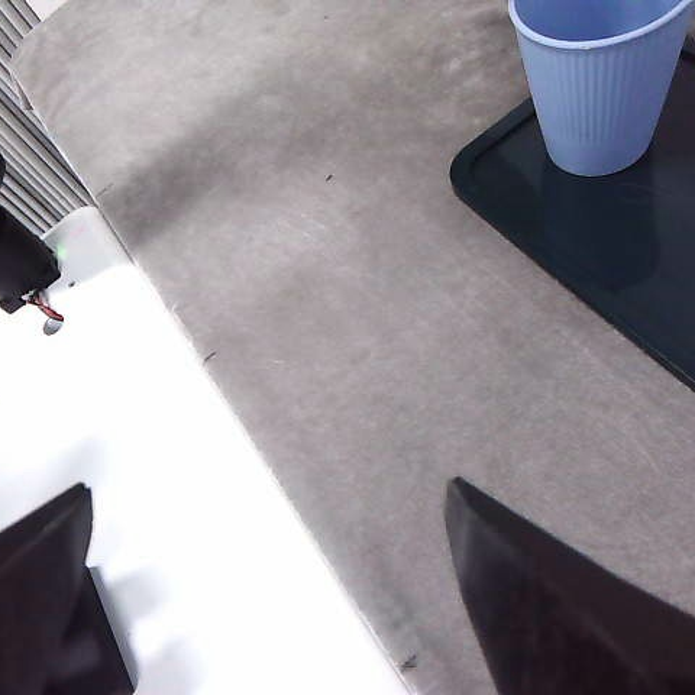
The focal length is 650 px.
**How far must the end effector move forward until its tips are level with the blue cup at pixel (x=600, y=58)? Roughly is fine.**
approx. 219 millimetres

**How far must the end effector move forward until its tips are level with the tray at pixel (x=626, y=238)? Roughly is fine.**
approx. 250 millimetres

**Is the tray at pixel (x=626, y=238) found on the right side of the jaws from the camera's view?**
yep

**left or right to line up w/ the blue cup at pixel (x=600, y=58)?**
right

